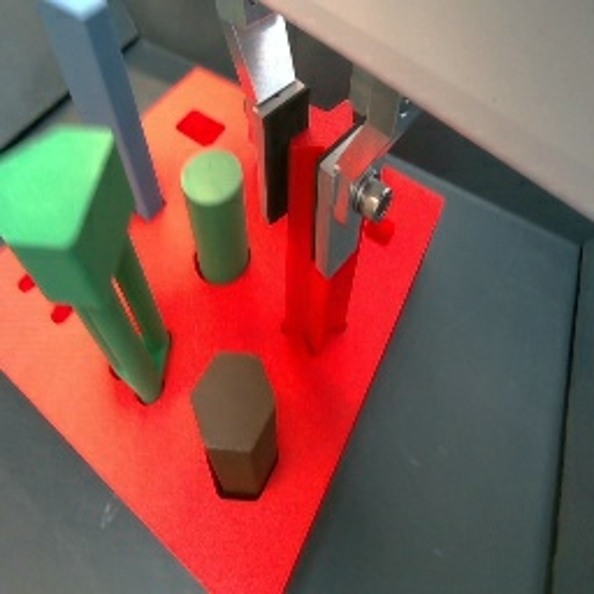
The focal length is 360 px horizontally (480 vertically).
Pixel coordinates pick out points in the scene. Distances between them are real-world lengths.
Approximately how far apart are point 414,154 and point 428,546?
9.75 inches

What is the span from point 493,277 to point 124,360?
271 millimetres

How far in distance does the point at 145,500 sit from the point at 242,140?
19.8 cm

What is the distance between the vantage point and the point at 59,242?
10.4 centimetres

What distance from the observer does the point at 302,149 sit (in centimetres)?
13.8

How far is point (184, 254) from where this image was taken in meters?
0.231

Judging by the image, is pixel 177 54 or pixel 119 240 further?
pixel 177 54

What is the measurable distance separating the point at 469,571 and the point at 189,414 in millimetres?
169

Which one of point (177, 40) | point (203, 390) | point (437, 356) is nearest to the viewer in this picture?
point (203, 390)

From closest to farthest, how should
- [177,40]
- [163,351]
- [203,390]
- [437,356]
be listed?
[203,390] < [163,351] < [437,356] < [177,40]

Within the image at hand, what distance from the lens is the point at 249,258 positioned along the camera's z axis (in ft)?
0.754

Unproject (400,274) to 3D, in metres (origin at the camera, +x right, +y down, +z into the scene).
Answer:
(0.069, -0.010, 0.227)

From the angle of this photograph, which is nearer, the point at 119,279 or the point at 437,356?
the point at 119,279

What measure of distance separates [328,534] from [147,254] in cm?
16.9

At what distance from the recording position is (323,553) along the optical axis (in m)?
0.204

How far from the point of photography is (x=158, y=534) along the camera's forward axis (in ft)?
0.532

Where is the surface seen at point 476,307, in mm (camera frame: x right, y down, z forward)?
(143, 6, 276)

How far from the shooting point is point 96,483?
21.8 centimetres

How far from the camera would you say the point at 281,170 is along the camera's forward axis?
0.486ft

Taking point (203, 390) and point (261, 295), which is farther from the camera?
point (261, 295)

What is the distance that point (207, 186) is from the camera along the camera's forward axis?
0.608 feet

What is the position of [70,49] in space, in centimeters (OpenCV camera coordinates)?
(-10.9, -9.2, 17.9)

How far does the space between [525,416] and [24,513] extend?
317 mm
